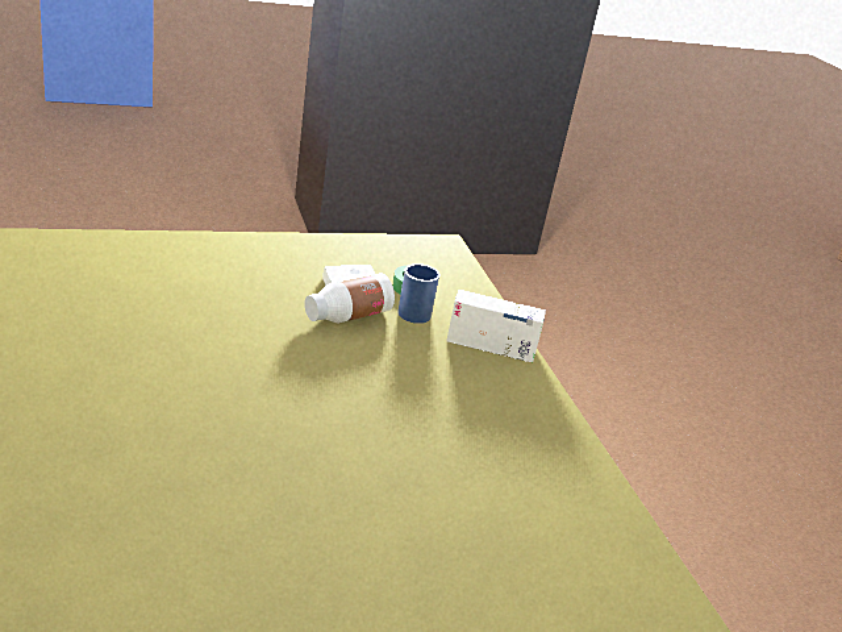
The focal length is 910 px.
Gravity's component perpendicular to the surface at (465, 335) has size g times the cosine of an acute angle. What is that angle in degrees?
90
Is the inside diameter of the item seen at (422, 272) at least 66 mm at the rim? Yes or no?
no
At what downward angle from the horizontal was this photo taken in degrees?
30
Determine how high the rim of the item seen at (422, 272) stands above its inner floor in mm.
55
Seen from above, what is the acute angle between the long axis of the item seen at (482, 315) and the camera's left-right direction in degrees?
12
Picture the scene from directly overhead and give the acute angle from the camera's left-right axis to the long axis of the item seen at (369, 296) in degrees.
37
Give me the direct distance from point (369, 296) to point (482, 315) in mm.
131
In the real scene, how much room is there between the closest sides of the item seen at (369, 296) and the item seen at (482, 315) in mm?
71
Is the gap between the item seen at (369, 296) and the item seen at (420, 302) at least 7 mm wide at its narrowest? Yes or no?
yes
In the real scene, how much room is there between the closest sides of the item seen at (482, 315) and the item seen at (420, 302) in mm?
28
